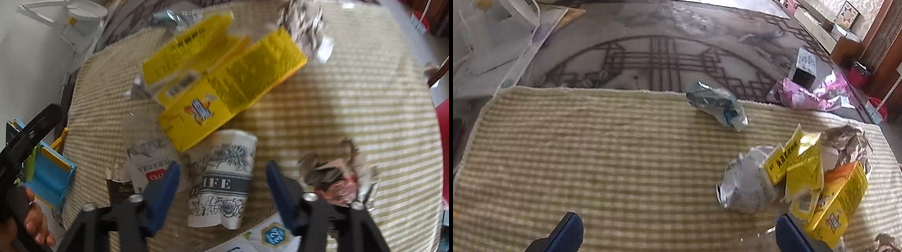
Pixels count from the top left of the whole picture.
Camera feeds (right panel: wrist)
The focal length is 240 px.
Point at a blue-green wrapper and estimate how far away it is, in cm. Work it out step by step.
Location: (715, 105)
Opposite edges: (690, 85), (748, 123)
Apparent size = sqrt((748 - 690)^2 + (123 - 85)^2) = 69 px
Real size: about 8.8 cm
Distance from the camera = focal length * real size / apparent size = 240 * 8.8 / 69 = 30.6 cm
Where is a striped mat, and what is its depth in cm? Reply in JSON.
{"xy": [602, 183], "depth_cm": 24.2}
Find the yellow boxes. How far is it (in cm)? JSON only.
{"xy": [816, 172], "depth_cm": 21.9}
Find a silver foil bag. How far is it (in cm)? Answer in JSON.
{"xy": [742, 183], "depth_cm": 21.3}
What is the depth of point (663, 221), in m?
0.230
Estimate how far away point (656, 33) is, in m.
0.437
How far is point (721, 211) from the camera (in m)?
0.243
